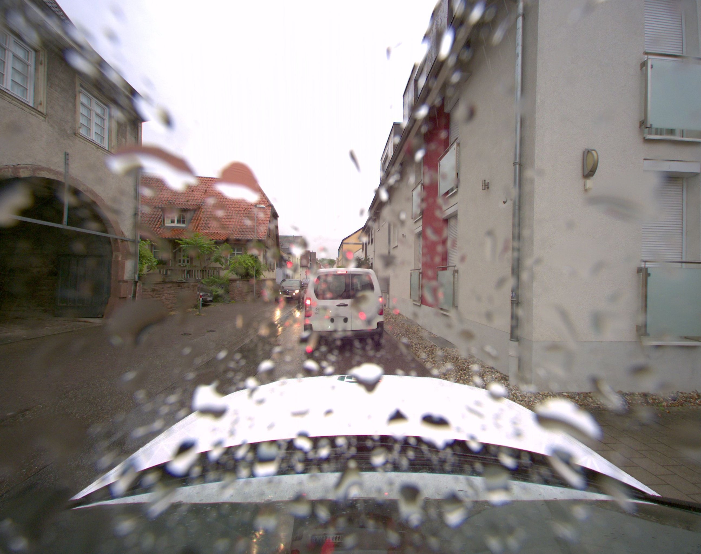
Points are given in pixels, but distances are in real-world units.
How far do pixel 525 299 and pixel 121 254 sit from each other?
10963 millimetres

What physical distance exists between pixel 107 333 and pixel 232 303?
338 inches

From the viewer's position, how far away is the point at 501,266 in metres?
4.33

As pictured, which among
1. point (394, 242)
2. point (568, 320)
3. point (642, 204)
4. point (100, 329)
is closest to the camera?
point (568, 320)

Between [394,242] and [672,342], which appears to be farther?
[394,242]

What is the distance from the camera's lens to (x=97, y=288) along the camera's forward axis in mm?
8235

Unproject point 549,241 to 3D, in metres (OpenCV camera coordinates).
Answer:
(2.76, -0.48, 3.72)

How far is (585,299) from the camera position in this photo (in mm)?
3749

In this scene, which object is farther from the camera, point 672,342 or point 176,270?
point 176,270

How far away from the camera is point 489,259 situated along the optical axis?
4.71 meters

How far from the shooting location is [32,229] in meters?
8.15

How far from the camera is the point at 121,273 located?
834cm

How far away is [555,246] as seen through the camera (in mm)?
3731

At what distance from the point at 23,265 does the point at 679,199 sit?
15.8m

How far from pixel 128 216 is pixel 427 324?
401 inches

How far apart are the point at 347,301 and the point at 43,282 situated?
9.94 meters

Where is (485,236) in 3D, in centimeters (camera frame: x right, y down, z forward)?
(240, -71, 485)

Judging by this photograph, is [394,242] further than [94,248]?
Yes

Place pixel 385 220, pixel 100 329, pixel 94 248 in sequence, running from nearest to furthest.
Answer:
pixel 100 329 → pixel 94 248 → pixel 385 220

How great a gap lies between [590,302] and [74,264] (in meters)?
12.8

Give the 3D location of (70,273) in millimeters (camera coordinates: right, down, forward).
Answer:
(-8781, -73, 8101)

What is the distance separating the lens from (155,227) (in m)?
18.3

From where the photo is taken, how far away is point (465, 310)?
18.2 ft
